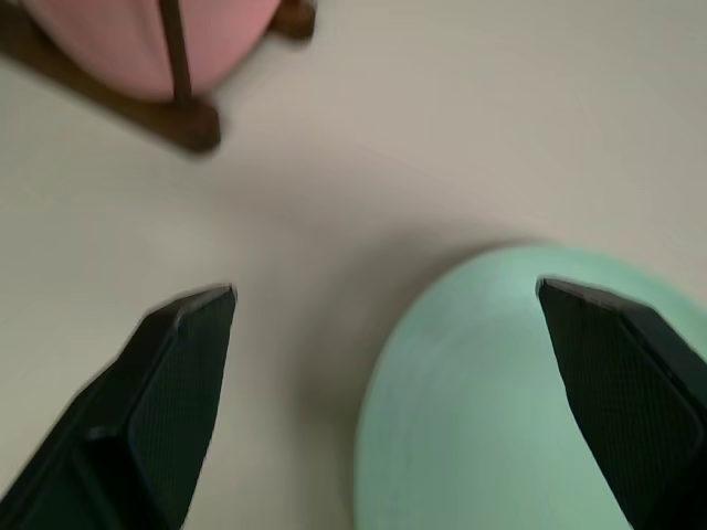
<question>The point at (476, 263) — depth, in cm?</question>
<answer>19.9 cm</answer>
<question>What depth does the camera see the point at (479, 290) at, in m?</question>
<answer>0.197 m</answer>
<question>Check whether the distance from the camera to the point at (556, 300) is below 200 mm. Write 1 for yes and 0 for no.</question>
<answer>1</answer>
